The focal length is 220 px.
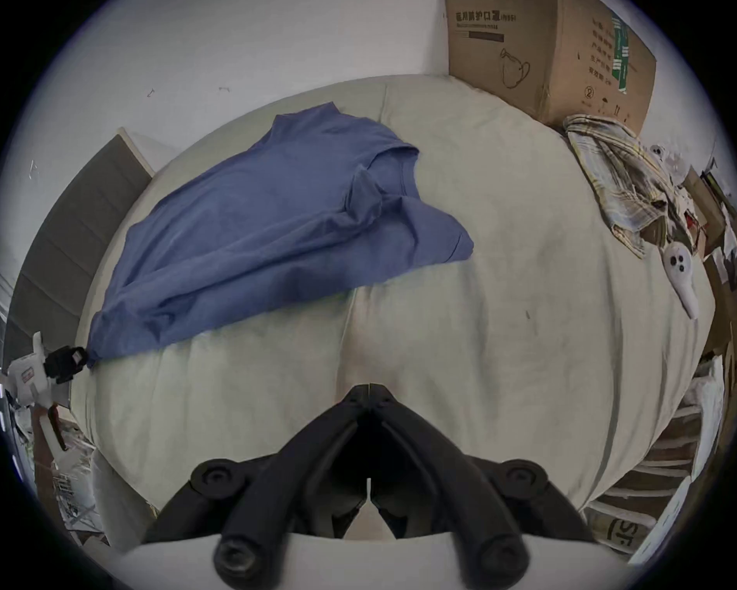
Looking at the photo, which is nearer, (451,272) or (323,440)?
(323,440)

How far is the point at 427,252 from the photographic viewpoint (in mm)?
165

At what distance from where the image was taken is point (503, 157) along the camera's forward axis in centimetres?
22.2

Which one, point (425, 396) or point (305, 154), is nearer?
point (425, 396)

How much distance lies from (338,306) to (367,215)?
0.083m

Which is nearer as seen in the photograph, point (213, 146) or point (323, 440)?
point (323, 440)

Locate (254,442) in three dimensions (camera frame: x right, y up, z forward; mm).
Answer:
(-86, -112, 128)

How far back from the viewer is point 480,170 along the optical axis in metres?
0.210

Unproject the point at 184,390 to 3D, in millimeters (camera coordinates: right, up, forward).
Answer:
(-179, -93, 151)

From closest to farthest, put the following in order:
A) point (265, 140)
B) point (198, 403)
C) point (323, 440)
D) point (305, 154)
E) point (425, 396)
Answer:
point (323, 440) → point (425, 396) → point (198, 403) → point (305, 154) → point (265, 140)

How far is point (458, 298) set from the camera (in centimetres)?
14.7

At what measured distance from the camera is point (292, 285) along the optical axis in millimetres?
165

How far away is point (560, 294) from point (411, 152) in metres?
0.231

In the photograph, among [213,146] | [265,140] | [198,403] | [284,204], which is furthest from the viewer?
[213,146]

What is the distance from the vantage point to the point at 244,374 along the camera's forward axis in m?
0.148

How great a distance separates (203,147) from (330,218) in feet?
2.557

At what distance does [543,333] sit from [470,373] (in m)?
0.065

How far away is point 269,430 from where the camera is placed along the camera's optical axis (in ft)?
0.428

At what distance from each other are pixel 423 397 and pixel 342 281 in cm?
9.9

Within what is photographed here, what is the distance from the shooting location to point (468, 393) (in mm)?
118

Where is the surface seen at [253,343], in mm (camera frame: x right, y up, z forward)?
(-91, -38, 157)

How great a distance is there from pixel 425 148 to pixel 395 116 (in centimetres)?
14.8

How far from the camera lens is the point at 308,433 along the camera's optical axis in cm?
6.7
